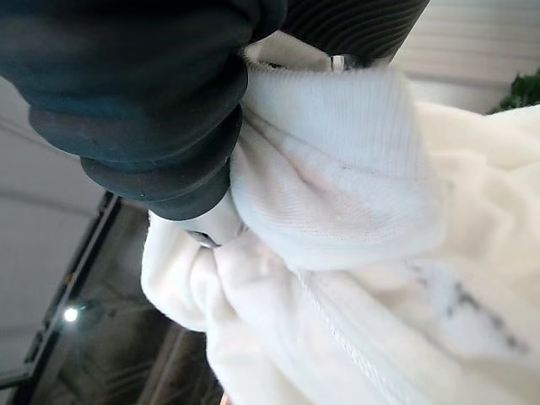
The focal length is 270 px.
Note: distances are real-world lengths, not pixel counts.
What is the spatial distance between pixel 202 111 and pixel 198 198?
0.022 metres

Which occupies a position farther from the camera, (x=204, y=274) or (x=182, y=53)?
(x=204, y=274)

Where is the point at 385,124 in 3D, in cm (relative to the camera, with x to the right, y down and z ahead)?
(3.3, -2.3, 7.0)

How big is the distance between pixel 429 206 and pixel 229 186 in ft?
0.188

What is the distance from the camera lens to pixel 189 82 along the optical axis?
2.21 inches

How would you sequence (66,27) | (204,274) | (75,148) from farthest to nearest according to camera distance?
(204,274) → (75,148) → (66,27)

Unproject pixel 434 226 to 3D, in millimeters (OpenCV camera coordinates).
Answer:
(51, 4, 78)

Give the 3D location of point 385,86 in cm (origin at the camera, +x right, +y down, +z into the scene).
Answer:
(3.2, -3.2, 6.8)

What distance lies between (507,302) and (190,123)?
11.8 centimetres

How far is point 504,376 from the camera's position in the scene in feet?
0.295

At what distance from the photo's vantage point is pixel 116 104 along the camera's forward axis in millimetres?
51

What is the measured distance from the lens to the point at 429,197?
76 millimetres

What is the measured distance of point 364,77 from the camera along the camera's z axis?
6.9cm

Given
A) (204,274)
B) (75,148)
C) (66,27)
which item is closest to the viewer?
(66,27)

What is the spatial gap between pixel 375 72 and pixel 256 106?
31 millimetres

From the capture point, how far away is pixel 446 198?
0.312 ft

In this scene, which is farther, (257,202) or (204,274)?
(204,274)

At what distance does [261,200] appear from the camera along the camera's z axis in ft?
0.236

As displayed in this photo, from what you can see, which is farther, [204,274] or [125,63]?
[204,274]

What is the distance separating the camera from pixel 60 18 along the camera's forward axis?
1.58 inches

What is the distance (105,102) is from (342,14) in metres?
0.067

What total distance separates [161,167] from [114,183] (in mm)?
13

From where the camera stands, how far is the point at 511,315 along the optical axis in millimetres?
91
